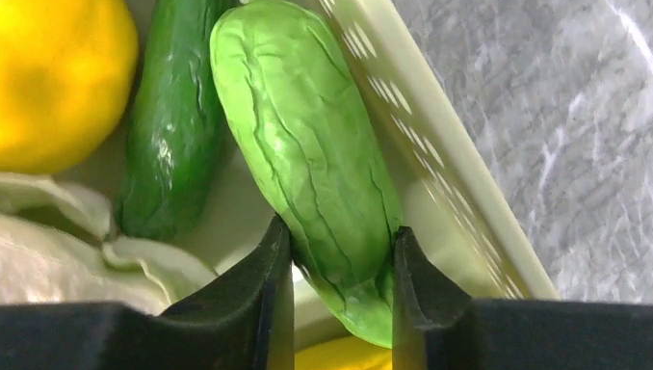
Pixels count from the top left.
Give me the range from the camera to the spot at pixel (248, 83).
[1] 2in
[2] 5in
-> [2] 5in
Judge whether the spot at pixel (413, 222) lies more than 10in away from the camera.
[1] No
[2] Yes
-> [1] No
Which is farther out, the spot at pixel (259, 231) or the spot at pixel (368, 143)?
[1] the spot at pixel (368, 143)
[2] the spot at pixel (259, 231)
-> [2] the spot at pixel (259, 231)
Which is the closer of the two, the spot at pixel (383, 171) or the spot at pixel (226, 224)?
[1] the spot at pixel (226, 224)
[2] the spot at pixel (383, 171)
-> [2] the spot at pixel (383, 171)
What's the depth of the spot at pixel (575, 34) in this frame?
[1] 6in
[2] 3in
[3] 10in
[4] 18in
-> [1] 6in
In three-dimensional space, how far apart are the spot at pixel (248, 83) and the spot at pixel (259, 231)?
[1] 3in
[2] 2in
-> [1] 3in
